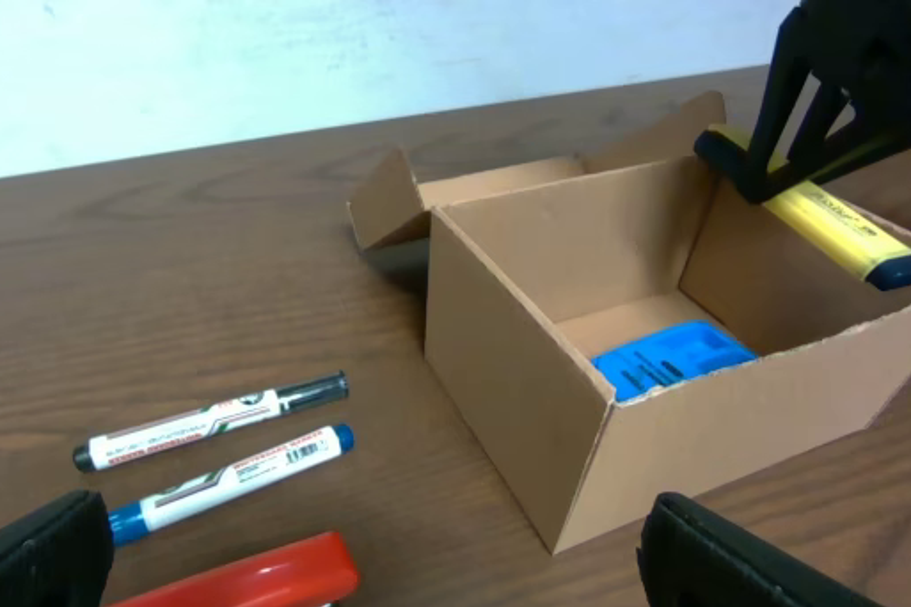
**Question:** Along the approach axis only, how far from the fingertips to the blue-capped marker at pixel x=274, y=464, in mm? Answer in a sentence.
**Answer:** To be level with the blue-capped marker at pixel x=274, y=464, the gripper must still advance 143 millimetres.

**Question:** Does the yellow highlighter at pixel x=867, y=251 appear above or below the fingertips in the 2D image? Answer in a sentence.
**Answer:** The yellow highlighter at pixel x=867, y=251 appears above the fingertips in the 2D image.

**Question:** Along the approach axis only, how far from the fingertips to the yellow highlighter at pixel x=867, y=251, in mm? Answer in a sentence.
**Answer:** To be level with the yellow highlighter at pixel x=867, y=251, the gripper must still advance 161 millimetres.

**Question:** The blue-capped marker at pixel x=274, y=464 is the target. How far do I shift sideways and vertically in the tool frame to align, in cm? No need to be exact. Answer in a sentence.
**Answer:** The gripper should go 5 centimetres to the left and 11 centimetres down.

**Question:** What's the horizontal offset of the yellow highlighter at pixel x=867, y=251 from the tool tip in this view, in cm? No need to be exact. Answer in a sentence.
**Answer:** The lateral move that lines the hand up with the yellow highlighter at pixel x=867, y=251 is 21 centimetres to the right.

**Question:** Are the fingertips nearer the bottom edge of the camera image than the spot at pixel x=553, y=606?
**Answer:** No.

